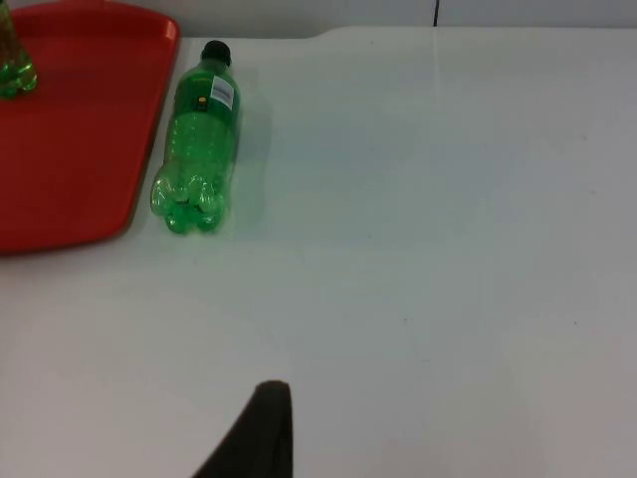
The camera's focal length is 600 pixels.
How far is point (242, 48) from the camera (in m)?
0.697
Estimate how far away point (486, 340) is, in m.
0.438
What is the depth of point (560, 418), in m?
0.398
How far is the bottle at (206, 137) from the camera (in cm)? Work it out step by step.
Actual size ≈ 5.9 cm
Endpoints: (167, 132), (235, 142)
Size in pixels = sqrt((235 - 167)^2 + (142 - 132)^2) = 69 px
Depth = focal length * actual size / size in pixels = 600 * 5.9 / 69 = 51.3 cm
